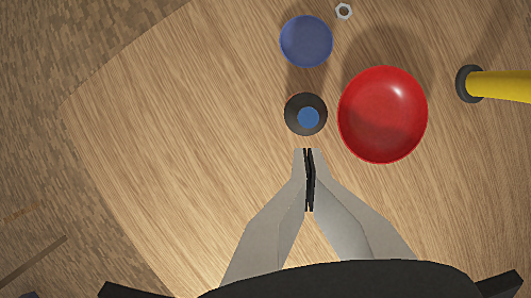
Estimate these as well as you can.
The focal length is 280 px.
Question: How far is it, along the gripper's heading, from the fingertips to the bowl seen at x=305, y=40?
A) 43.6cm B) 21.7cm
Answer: A

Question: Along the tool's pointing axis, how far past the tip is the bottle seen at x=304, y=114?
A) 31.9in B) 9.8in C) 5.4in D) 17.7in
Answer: B

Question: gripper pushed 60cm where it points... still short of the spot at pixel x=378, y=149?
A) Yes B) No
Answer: B

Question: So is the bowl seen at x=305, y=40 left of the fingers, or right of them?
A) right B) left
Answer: A

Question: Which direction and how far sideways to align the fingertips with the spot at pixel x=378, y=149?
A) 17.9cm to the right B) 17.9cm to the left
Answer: A

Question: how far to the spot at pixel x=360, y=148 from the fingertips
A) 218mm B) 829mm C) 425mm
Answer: C

